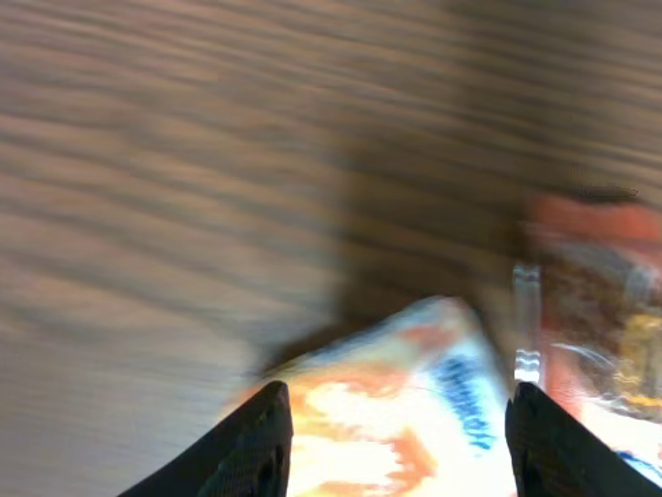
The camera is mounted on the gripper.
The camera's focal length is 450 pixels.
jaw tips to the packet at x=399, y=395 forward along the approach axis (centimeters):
3
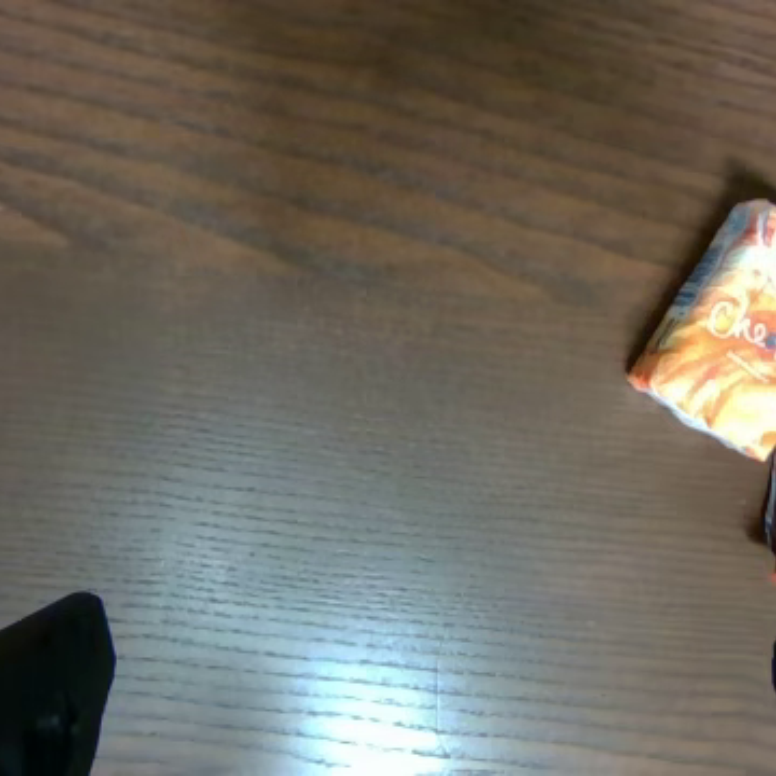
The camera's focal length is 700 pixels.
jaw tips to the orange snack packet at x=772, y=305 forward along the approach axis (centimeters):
15
